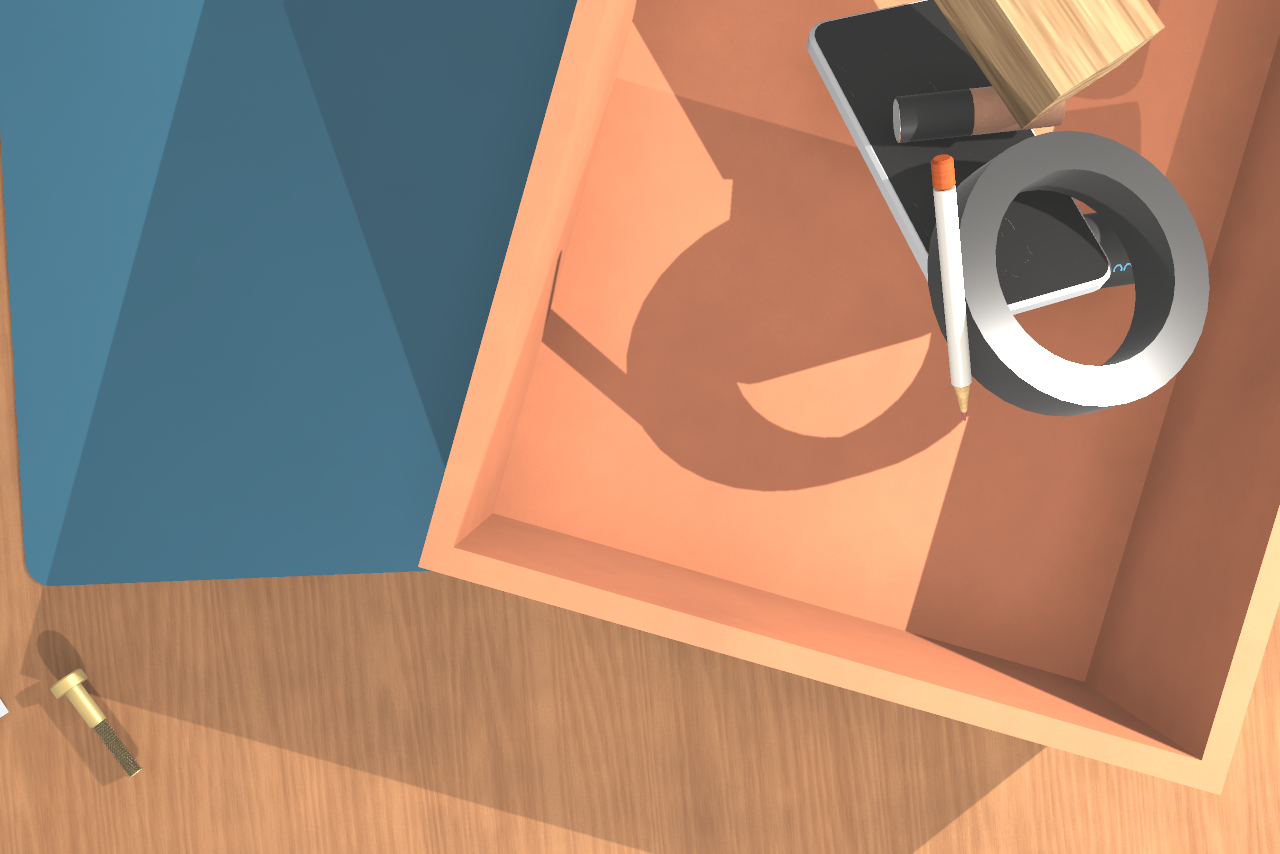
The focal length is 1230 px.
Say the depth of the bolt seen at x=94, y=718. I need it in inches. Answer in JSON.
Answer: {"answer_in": 21.8}
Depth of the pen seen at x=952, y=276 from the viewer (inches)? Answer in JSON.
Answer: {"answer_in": 17.2}
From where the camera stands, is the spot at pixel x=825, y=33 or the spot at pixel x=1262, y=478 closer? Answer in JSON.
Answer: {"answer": "spot at pixel x=1262, y=478"}
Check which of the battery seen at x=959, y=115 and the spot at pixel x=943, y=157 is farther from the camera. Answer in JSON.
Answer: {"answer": "battery seen at x=959, y=115"}
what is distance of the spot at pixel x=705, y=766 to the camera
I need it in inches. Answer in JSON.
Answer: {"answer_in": 22.2}
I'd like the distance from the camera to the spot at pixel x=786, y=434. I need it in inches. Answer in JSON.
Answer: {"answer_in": 21.9}
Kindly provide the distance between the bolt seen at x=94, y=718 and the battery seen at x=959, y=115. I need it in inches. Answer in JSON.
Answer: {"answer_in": 17.9}
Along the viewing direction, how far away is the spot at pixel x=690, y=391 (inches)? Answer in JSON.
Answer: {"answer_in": 21.9}
